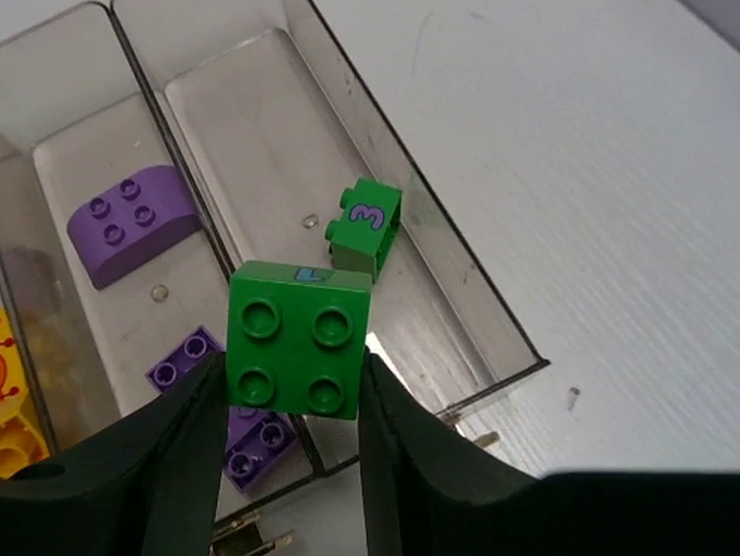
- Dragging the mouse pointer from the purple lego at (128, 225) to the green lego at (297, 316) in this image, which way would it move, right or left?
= right
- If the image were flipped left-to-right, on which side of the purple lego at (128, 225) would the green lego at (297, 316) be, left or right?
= left
